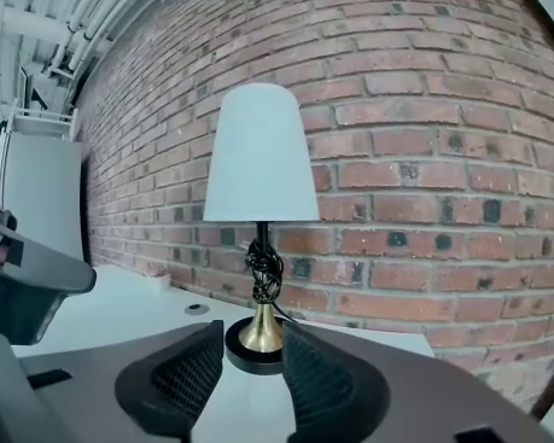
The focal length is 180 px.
What's the depth of point (342, 150) in this frame, in cm? Answer in JSON.
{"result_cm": 32.4}
In this photo, does the white shade lie less than 30 cm from the point the shot was taken from? Answer in JSON.
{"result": true}
Tell which is farther away: point (187, 297) or point (255, 211). Answer in JSON.
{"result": "point (187, 297)"}
